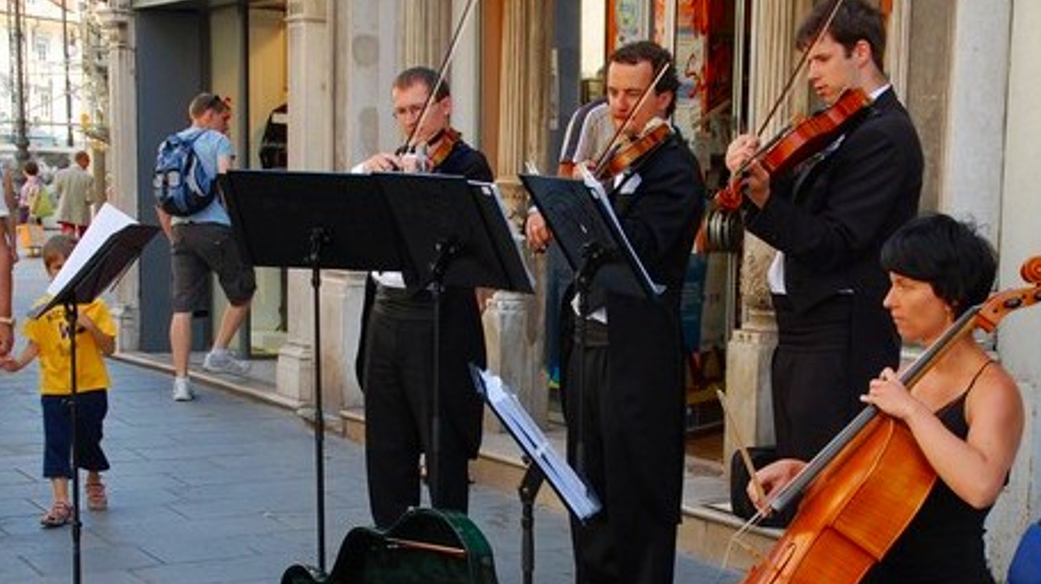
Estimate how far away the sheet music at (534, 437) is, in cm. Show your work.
Endpoints: (474, 367), (593, 518)
Actual size: about 41.6 cm
Size in pixels = sqrt((593 - 474)^2 + (518 - 367)^2) = 192 px
Focal length: about 1800 px
Distance = focal length * actual size / size in pixels = 1800 * 41.6 / 192 = 390.0 cm
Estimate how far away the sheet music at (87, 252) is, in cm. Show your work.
Endpoints: (122, 210), (60, 304)
Actual size: about 34.5 cm
Size in pixels = sqrt((122 - 60)^2 + (304 - 210)^2) = 113 px
Distance = focal length * actual size / size in pixels = 1800 * 34.5 / 113 = 549.6 cm
